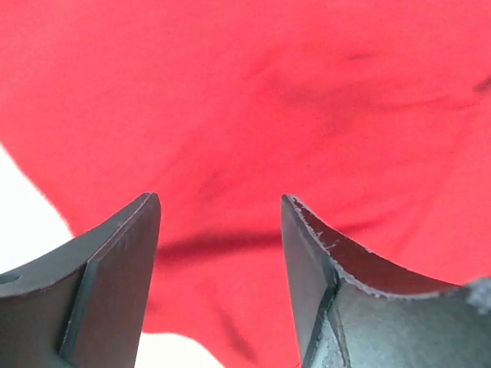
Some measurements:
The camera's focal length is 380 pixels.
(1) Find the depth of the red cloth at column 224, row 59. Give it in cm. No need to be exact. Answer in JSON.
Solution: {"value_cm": 21}
